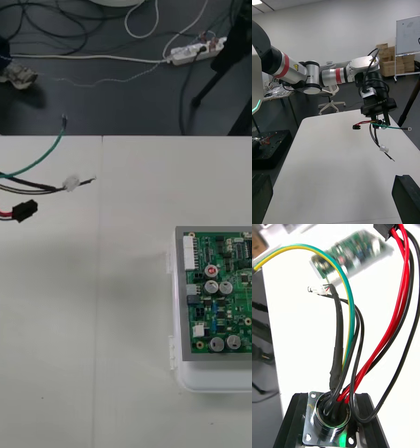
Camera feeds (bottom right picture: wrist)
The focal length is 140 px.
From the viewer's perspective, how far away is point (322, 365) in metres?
0.413

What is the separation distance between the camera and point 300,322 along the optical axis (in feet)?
1.718

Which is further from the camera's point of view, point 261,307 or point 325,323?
point 261,307

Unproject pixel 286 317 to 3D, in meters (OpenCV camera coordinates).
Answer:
(-0.197, -0.073, 0.563)

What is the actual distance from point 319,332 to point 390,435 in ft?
1.107

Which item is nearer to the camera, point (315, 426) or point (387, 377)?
point (315, 426)

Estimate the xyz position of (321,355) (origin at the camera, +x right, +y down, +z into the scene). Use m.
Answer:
(-0.040, 0.063, 0.429)

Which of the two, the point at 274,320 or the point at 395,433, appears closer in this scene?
the point at 395,433

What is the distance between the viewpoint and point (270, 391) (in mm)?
1119

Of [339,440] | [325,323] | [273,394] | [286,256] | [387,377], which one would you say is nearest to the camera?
[339,440]

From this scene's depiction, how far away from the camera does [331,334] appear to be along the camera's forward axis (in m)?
0.455

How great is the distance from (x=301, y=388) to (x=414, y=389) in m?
0.294

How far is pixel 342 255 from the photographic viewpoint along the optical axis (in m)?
0.394

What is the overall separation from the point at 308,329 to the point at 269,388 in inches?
35.68

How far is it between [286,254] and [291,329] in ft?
1.881

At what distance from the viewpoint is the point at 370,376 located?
0.355m

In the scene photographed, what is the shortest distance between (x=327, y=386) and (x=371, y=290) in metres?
0.345

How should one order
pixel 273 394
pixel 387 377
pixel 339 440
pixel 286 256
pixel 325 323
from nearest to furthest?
1. pixel 339 440
2. pixel 387 377
3. pixel 325 323
4. pixel 286 256
5. pixel 273 394

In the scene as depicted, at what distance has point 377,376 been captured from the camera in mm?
350

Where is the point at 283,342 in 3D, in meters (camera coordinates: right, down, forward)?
(-0.191, 0.026, 0.506)

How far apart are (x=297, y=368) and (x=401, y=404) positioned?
0.303 meters

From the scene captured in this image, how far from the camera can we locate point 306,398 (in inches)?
3.91

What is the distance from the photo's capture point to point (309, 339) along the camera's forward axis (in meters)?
0.475
